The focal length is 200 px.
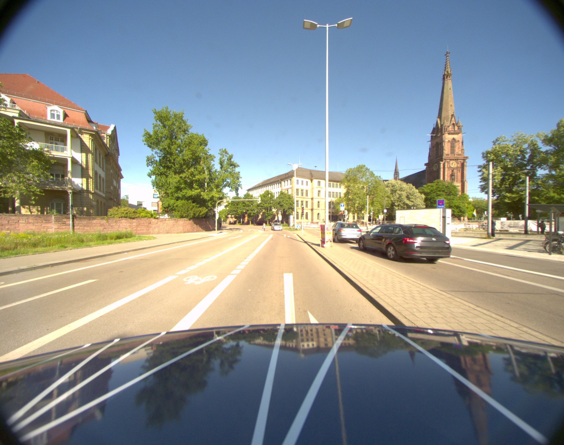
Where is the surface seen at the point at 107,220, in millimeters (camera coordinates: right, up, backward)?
(-19629, 475, -22146)

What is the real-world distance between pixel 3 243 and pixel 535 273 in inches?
928

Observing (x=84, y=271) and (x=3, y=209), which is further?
(x=3, y=209)

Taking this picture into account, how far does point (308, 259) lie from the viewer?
8.83 meters

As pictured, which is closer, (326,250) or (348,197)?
(326,250)

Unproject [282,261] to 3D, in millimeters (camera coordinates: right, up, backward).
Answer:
(-10, -1603, -8683)

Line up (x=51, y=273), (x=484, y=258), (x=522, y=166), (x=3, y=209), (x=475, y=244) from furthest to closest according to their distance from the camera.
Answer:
(x=522, y=166)
(x=3, y=209)
(x=475, y=244)
(x=484, y=258)
(x=51, y=273)

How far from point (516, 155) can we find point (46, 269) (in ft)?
236

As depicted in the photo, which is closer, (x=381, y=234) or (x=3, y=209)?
(x=381, y=234)

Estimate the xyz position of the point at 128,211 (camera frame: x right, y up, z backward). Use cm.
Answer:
(-1857, 155, -2376)

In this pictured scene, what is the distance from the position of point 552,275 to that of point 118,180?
2715 inches

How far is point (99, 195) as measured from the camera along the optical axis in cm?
3312

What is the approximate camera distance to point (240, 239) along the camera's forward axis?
2015 centimetres

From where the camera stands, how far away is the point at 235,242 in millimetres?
17315

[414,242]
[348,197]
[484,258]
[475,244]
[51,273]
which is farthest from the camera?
[348,197]

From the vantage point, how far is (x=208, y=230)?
1438 inches

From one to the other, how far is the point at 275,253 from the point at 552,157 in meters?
54.6

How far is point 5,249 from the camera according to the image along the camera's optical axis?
397 inches

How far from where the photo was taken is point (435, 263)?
7.42 m

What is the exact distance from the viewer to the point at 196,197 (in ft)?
104

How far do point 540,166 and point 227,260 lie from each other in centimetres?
6335

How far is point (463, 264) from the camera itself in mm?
8227

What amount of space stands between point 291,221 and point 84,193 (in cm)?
5079
